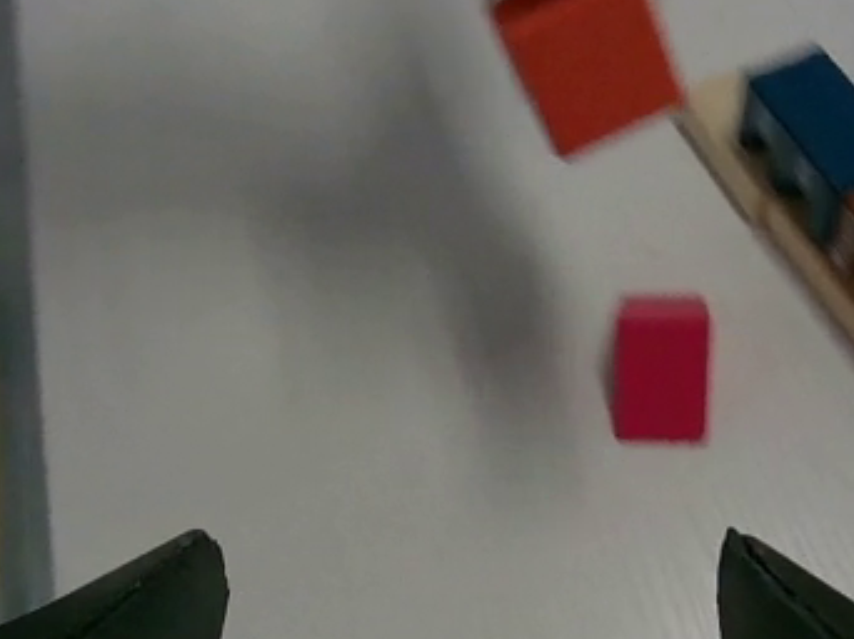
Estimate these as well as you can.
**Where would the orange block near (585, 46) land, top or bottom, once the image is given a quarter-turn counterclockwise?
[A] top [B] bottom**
[A] top

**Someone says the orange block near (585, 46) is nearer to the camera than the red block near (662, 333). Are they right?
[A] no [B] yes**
[B] yes

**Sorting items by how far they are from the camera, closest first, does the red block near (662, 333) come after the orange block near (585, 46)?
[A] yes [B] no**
[A] yes

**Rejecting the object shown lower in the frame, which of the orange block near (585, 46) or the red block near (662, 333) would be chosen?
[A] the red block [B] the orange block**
[B] the orange block

